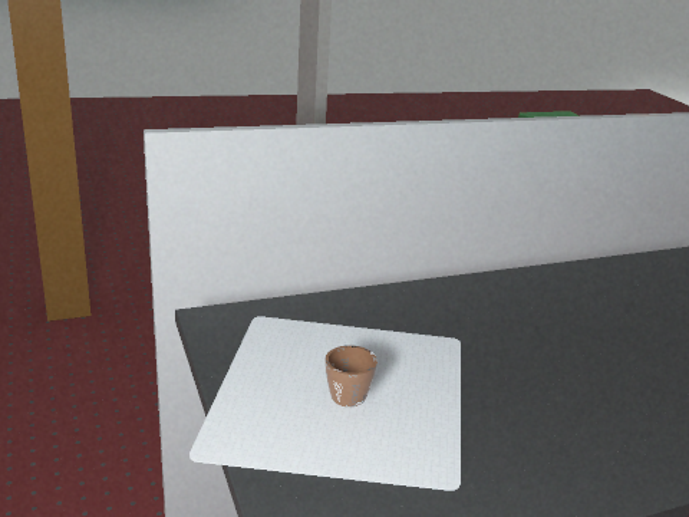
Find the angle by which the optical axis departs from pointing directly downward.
64 deg
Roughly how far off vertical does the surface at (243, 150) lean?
0 deg
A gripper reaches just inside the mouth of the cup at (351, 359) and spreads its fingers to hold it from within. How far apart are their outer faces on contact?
6cm
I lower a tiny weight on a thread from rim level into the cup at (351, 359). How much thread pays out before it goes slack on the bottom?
6cm
